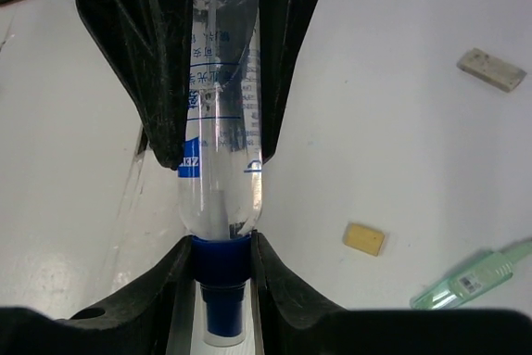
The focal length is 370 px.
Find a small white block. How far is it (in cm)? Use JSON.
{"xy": [489, 69], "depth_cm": 34.9}
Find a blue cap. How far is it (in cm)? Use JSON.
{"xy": [221, 260], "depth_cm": 13.1}
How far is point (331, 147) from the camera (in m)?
0.399
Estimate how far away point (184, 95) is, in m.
0.120
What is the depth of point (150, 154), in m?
0.491
